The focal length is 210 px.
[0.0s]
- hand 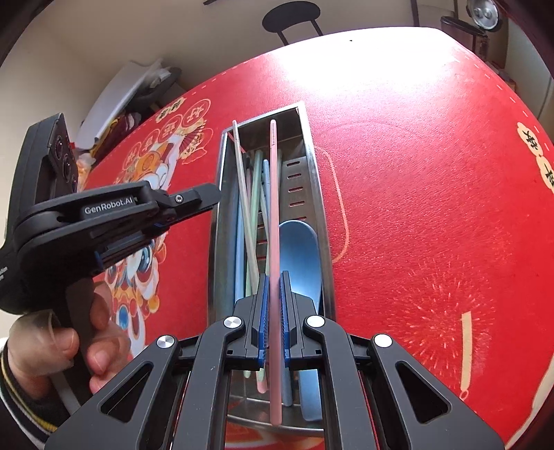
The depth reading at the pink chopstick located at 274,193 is 142mm.
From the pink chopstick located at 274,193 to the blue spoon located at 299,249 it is 43mm.
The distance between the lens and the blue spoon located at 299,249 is 151mm.
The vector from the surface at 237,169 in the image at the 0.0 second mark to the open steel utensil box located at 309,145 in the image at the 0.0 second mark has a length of 85mm.
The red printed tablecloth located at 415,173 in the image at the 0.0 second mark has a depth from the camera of 162mm.
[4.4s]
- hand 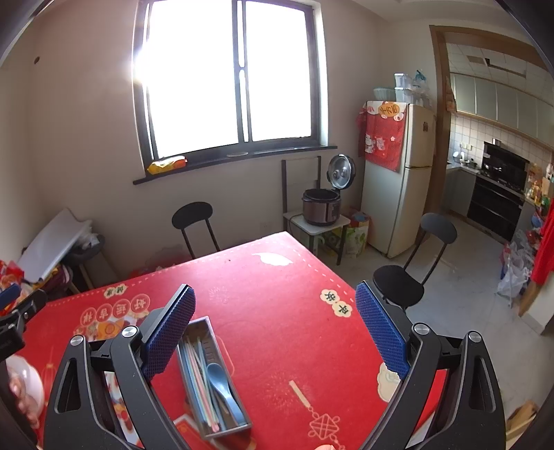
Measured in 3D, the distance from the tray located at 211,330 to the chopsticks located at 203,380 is 123mm.
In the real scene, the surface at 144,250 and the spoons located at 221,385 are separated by 1245mm, point to point.
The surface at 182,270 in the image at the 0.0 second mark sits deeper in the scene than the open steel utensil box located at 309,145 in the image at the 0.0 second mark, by 63mm.
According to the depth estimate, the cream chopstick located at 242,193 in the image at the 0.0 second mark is 205mm from the camera.
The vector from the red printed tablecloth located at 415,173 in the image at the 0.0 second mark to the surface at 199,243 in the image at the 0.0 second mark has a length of 236mm.
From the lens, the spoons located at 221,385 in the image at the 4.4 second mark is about 326mm away.
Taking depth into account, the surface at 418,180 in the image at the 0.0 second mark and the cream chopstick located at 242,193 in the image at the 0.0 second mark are 170mm apart.
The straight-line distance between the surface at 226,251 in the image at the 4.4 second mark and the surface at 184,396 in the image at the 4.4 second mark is 528mm.
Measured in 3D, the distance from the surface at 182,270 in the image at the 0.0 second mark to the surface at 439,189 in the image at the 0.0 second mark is 281mm.
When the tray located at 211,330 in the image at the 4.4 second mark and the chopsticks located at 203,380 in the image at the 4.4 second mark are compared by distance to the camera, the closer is the chopsticks.
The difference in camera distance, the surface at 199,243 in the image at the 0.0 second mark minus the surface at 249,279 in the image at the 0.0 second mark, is 50mm.
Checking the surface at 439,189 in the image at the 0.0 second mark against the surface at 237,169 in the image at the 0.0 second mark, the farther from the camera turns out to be the surface at 237,169 in the image at the 0.0 second mark.
